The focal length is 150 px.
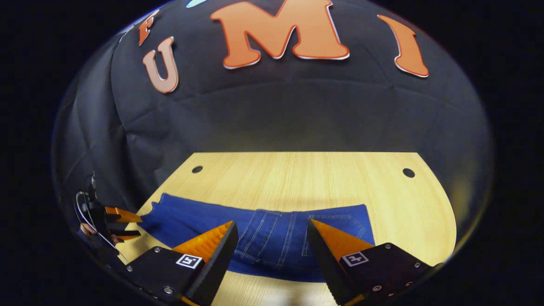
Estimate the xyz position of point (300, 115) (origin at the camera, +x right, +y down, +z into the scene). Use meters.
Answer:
(0.094, -0.141, 0.475)

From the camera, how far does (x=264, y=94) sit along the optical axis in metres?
0.45

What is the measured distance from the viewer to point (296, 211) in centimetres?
35.3

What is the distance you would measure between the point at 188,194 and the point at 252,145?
346mm

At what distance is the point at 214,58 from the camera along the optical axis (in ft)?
1.23

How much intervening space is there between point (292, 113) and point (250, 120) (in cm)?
16.0

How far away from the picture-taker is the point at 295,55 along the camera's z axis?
13.08 inches

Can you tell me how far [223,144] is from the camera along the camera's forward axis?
65.9 centimetres

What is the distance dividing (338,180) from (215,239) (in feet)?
1.36

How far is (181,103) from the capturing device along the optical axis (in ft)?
1.75

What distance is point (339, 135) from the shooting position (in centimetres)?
49.0

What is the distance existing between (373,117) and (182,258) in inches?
22.27

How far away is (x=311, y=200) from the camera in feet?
1.24

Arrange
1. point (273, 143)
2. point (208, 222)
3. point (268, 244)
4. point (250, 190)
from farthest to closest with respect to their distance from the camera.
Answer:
point (273, 143) > point (250, 190) > point (208, 222) > point (268, 244)

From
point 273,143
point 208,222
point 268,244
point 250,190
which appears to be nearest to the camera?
point 268,244

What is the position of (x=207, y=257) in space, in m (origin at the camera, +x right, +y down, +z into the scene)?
(-0.045, 0.082, 0.071)

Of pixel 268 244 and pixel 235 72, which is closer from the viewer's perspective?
pixel 268 244

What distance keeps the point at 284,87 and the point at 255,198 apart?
0.39 meters

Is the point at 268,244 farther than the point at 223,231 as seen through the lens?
Yes

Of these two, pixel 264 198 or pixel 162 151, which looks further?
pixel 162 151

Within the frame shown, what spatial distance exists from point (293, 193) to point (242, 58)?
19.36 inches

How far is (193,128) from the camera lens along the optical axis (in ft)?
2.05

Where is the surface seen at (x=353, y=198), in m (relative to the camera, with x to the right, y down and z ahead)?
(0.229, 0.139, 0.351)
